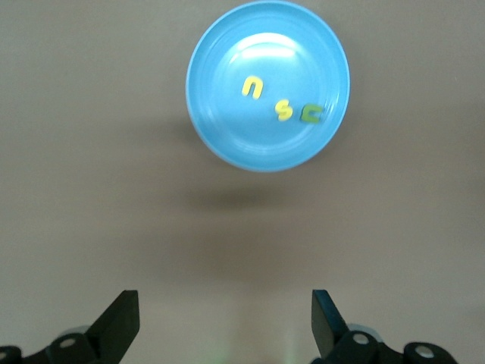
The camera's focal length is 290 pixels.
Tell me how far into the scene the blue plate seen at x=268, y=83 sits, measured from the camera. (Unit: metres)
Looks like 0.369 m.
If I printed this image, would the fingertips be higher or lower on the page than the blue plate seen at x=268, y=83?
The fingertips are lower in the image.
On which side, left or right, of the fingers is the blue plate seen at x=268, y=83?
Right.
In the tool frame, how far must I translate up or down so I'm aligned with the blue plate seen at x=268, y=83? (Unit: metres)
Go 0.171 m up.
